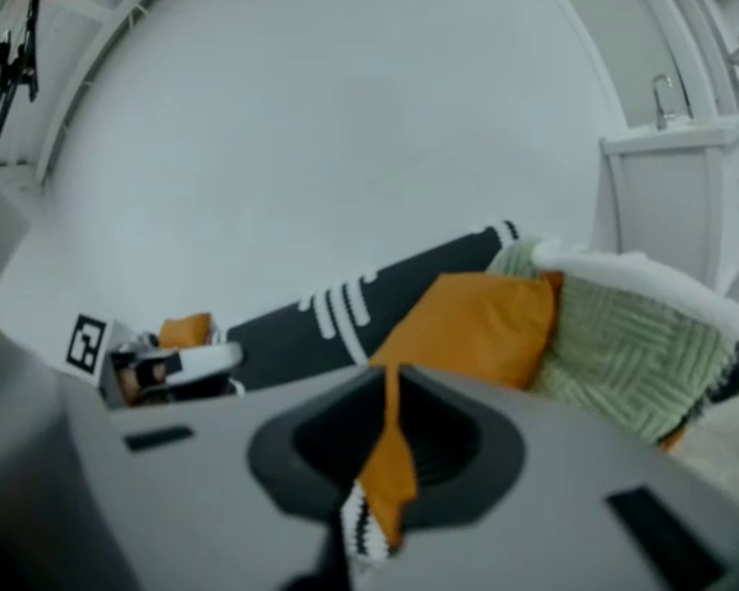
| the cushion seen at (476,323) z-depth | 0.35m |
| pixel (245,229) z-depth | 0.76m |
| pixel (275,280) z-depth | 0.83m |
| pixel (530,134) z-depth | 0.50m |
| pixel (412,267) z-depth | 0.70m |
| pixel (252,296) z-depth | 0.87m |
